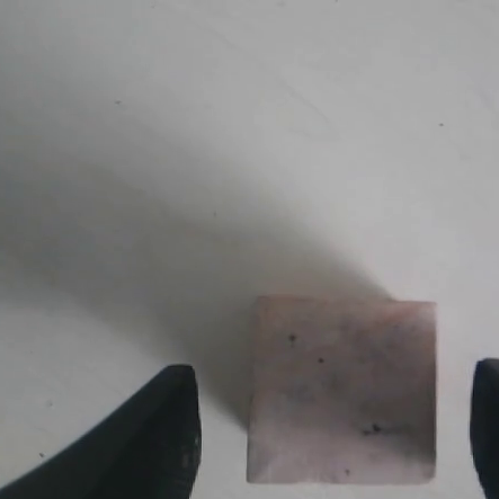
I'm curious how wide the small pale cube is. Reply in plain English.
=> My estimate is 39 millimeters.
